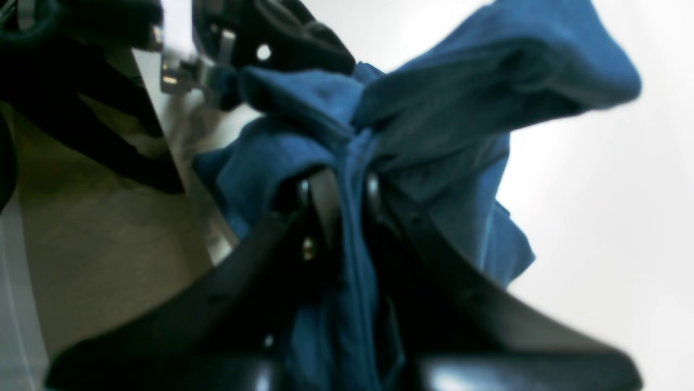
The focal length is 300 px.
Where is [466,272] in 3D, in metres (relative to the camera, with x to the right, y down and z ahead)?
(0.026, 0.017, 0.064)

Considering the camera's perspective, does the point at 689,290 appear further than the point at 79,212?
No

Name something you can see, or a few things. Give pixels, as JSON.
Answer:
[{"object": "t-shirt", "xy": [433, 130]}]

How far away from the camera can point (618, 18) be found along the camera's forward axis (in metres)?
0.221

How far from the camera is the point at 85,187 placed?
43.83 inches

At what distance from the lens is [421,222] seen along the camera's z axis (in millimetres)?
82

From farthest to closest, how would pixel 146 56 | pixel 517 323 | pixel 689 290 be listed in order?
pixel 146 56 → pixel 689 290 → pixel 517 323

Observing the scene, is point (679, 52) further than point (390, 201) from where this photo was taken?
Yes

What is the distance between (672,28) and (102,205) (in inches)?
57.21

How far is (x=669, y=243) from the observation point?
18.8cm

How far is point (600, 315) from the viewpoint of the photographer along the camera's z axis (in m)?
0.184

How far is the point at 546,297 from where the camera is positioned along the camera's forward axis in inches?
7.46

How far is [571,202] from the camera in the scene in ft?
0.655

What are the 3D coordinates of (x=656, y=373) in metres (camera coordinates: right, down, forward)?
(0.186, 0.106, 0.174)

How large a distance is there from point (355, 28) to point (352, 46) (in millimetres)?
17

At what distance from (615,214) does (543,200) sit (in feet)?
0.148

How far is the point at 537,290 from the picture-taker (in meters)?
0.191

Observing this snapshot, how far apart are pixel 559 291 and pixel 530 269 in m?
0.021
